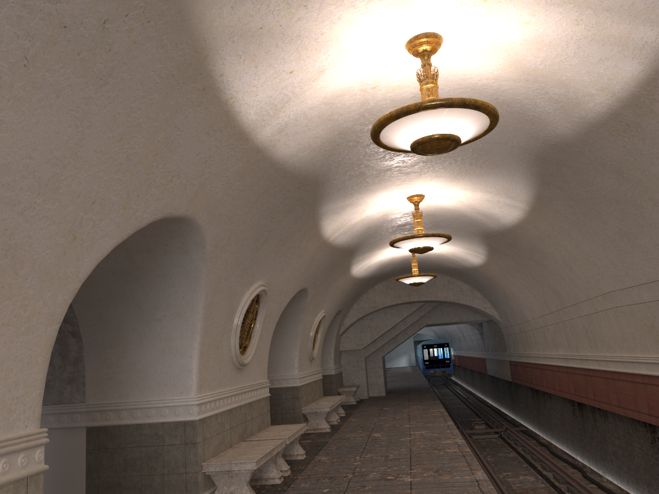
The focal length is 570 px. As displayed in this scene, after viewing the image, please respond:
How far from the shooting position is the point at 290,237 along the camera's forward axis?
8.06 metres

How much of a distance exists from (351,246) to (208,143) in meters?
6.94

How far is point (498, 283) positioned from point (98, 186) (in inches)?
505

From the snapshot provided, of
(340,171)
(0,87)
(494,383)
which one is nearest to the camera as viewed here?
(0,87)

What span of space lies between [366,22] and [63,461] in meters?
5.58

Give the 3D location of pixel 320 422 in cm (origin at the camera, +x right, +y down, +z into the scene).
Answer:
(-18, 369, 1198)

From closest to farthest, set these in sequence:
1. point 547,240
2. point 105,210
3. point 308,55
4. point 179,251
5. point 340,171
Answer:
point 105,210 < point 308,55 < point 179,251 < point 340,171 < point 547,240

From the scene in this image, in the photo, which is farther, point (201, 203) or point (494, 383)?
point (494, 383)

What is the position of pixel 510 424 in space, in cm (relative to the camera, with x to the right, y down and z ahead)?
(574, 566, 1815)

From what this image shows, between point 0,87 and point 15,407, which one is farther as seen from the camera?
point 15,407

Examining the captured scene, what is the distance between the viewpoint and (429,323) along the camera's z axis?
68.1 ft

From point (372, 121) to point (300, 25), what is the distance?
217 centimetres

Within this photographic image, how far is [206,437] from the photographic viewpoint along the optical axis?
21.1 ft

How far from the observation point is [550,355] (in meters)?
13.0

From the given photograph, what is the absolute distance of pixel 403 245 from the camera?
9112 mm

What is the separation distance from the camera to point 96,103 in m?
3.28

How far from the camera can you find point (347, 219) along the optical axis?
9375mm

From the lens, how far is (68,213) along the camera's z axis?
3.55 m

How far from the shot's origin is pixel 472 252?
13.5 metres

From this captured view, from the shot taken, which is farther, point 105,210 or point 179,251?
point 179,251

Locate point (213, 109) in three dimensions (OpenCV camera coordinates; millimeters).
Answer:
(-869, -1033, 4269)

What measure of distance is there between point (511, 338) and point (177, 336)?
532 inches

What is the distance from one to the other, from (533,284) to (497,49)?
8398 mm
